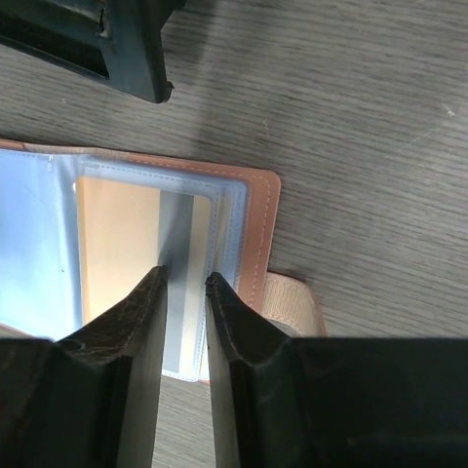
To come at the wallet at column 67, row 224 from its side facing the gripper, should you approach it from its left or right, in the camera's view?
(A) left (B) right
B
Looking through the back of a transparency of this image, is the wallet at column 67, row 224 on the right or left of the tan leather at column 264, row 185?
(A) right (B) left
A
